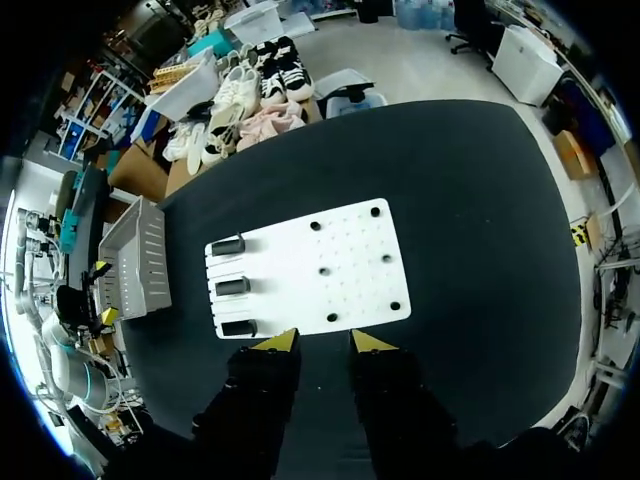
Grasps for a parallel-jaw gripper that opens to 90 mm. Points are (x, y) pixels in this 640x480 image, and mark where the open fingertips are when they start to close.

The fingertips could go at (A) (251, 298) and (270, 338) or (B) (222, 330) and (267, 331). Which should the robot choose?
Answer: B

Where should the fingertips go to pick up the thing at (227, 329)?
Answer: [[240, 312], [244, 340]]

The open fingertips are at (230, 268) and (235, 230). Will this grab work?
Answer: Yes

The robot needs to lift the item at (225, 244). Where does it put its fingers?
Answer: [[233, 235], [235, 261]]

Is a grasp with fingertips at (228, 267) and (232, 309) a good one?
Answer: Yes

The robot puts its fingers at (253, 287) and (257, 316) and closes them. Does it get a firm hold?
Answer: No

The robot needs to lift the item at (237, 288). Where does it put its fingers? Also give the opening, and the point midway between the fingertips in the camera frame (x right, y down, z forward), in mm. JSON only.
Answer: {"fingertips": [[234, 273], [238, 300]], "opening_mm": 41, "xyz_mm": [-130, 54, 291]}

